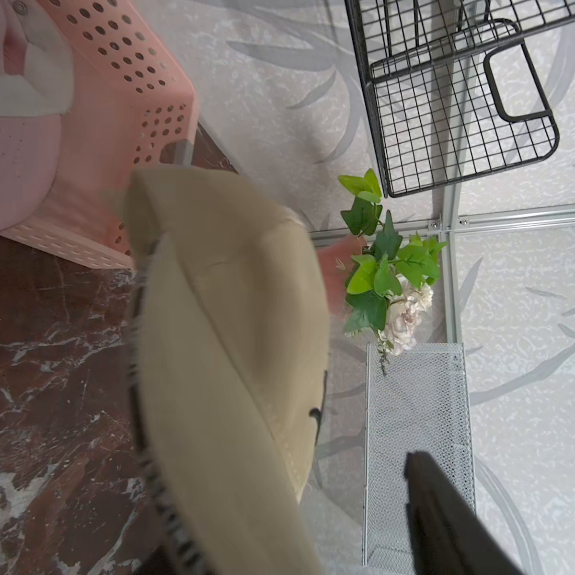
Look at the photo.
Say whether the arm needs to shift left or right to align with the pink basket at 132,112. left
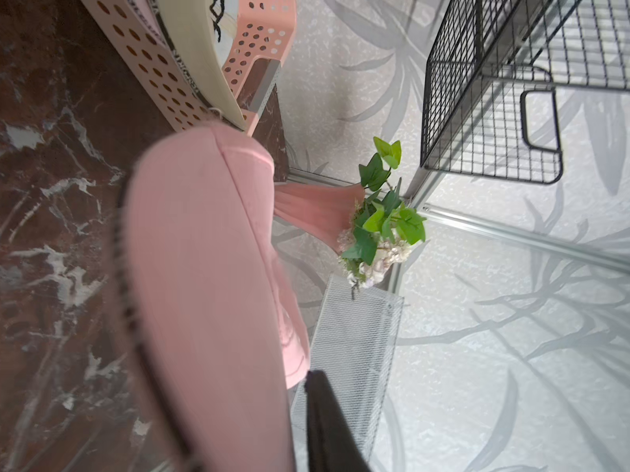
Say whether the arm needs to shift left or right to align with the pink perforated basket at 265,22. left
